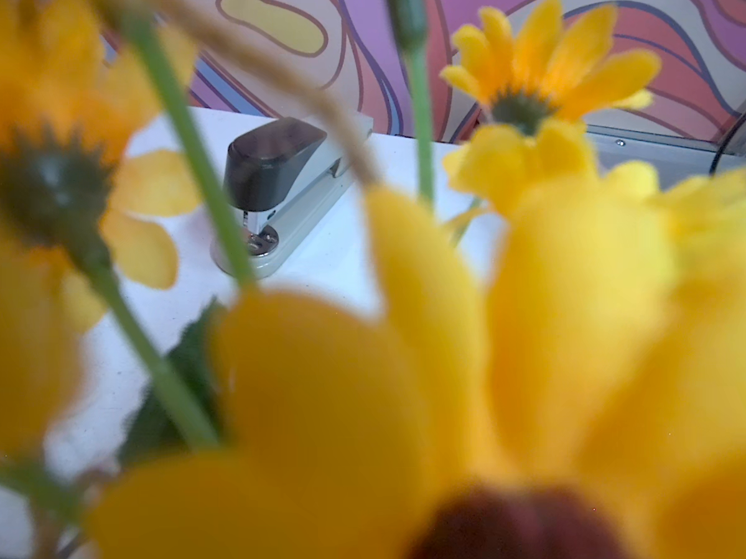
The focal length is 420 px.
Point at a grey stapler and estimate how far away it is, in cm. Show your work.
Location: (287, 180)
Edge pixels: (267, 123), (306, 235)
Span in pixels = √((306 − 267)² + (235 − 123)²) = 119 px
Real span ≈ 6.2 cm
Depth = focal length × real span / span in pixels = 420 × 6.2 / 119 = 21.9 cm
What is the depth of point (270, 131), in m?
0.206
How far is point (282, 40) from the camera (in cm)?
36.9
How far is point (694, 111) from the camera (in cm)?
42.8
